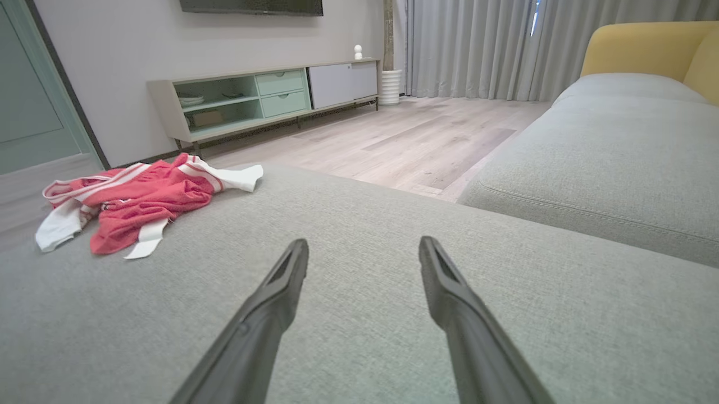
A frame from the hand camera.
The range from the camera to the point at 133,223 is 29.8 centimeters.
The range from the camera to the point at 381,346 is 16.5 centimeters.
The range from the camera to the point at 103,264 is 27.0 centimeters.
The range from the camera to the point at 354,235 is 27.1 centimeters.
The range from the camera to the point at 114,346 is 18.6 centimeters.
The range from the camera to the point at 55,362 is 18.0 centimeters.
